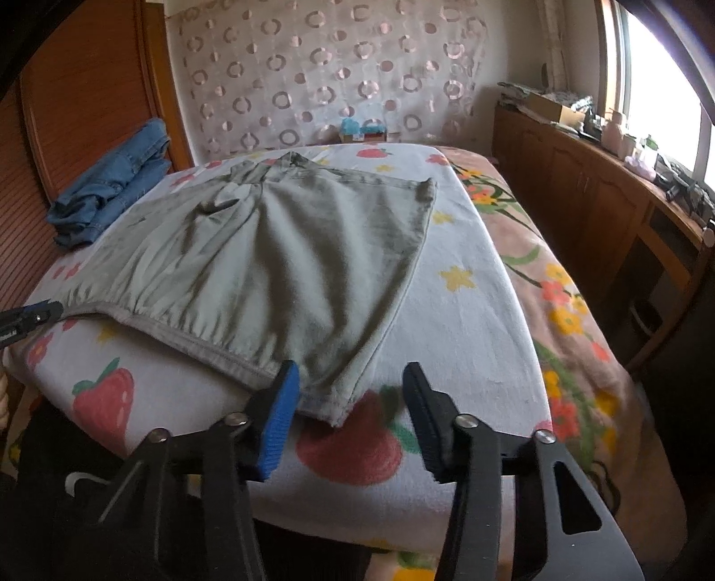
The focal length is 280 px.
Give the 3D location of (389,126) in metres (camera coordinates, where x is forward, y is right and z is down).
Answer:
(1.732, 0.293, -1.245)

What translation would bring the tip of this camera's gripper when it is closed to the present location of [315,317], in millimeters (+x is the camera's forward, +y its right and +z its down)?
(19, -20, -25)

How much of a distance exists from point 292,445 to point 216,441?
5.3cm

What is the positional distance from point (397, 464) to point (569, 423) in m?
0.396

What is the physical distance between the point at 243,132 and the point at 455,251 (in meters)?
2.227

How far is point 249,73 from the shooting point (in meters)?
1.422

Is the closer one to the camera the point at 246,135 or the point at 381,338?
the point at 381,338

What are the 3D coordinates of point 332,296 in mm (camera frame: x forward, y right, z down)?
(158, -10, 0)

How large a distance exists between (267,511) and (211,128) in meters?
2.447

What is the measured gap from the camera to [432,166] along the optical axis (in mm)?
322

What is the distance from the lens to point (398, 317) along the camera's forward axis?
0.155 metres

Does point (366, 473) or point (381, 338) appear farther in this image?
point (381, 338)

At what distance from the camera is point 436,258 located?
18.8 centimetres

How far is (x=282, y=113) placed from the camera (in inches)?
66.26

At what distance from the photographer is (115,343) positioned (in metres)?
0.152

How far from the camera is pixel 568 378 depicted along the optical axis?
0.342m

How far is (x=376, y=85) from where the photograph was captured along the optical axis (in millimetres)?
1523

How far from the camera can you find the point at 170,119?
1463 millimetres

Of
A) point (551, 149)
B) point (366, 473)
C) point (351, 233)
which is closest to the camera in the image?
point (366, 473)

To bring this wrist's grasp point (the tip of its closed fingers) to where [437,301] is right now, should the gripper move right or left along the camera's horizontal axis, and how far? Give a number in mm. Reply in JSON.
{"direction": "right", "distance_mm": 51}

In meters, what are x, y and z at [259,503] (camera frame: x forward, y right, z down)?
(0.088, -0.038, 0.088)

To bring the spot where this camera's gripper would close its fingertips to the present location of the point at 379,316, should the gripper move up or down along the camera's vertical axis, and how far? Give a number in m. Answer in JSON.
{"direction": "up", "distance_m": 0.026}

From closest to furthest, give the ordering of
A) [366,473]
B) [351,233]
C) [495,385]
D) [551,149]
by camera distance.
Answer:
[366,473] < [495,385] < [351,233] < [551,149]

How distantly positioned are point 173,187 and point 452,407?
510mm

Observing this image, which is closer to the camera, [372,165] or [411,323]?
[411,323]

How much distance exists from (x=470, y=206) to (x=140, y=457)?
0.292m

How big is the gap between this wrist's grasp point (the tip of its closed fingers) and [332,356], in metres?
0.012
